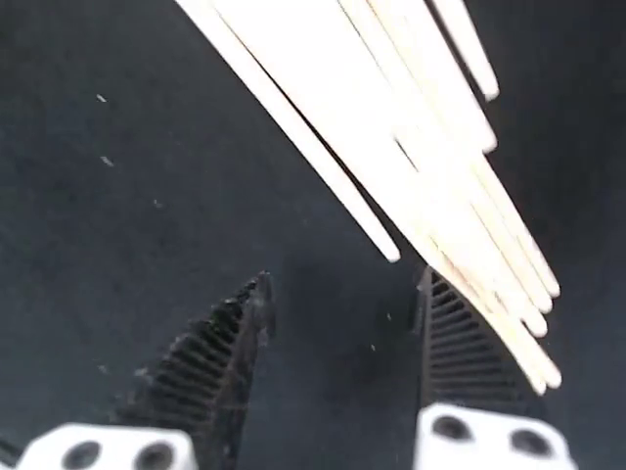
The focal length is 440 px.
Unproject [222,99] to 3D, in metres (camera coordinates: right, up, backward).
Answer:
(-0.023, 0.035, -0.120)

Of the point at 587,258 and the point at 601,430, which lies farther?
the point at 601,430

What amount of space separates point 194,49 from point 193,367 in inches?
3.10

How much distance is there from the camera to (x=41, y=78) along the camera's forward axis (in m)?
0.113

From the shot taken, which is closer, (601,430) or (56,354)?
(56,354)

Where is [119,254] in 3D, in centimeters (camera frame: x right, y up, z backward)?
(-5.5, -0.7, -13.0)

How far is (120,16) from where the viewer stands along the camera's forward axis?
4.37 inches

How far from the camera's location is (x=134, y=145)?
0.121 metres

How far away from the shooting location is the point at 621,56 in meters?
0.131

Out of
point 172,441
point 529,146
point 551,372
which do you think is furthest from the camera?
point 551,372

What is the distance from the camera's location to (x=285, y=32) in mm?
116

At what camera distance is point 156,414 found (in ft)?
0.272

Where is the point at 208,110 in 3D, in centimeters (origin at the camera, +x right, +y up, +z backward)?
(-2.7, 3.2, -12.0)

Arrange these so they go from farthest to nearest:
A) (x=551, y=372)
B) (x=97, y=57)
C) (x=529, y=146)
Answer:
(x=551, y=372) → (x=529, y=146) → (x=97, y=57)

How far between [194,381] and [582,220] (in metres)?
0.131

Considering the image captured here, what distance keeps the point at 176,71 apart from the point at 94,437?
0.285 feet

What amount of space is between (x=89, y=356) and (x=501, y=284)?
0.135 metres

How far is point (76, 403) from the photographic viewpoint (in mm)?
143

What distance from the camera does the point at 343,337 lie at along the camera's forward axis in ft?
0.487

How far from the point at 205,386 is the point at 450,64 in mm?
104

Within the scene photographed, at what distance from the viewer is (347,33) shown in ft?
0.387

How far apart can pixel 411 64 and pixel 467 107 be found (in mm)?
21
